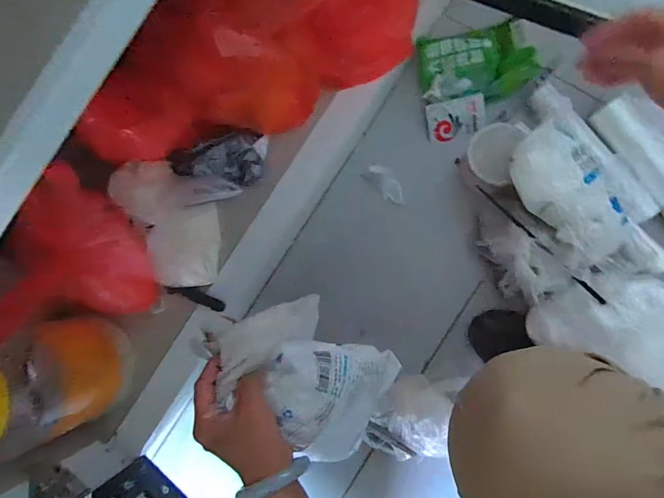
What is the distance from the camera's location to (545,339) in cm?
53.0

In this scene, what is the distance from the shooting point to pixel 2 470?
1.509 feet

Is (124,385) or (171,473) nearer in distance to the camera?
(124,385)

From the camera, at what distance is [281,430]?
1.246 feet

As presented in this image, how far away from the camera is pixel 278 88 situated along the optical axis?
55.1cm

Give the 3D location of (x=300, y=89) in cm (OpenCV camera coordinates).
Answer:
(-4.4, -23.0, 56.0)

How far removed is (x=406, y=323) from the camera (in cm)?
62.4

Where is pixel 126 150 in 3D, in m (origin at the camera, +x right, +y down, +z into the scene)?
(-0.309, -0.150, 0.609)

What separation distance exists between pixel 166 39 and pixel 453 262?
19.54 inches

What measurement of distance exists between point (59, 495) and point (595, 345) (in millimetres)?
725

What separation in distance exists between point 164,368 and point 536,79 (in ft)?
2.450

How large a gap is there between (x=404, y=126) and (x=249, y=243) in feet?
1.031

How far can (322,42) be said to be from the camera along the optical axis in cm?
51.3

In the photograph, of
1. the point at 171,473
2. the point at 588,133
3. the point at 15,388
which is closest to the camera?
the point at 15,388

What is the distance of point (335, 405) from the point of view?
39.2 centimetres

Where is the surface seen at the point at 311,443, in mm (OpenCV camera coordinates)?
(-19, 198, 395)

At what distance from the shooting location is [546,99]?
0.579 meters

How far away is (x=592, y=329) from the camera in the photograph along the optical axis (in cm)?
49.6

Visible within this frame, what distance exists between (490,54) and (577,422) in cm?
58.2

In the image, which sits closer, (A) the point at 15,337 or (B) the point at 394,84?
(A) the point at 15,337

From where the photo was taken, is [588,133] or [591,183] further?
[588,133]

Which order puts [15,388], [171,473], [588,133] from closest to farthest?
[15,388]
[588,133]
[171,473]

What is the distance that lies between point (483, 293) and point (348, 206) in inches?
10.45
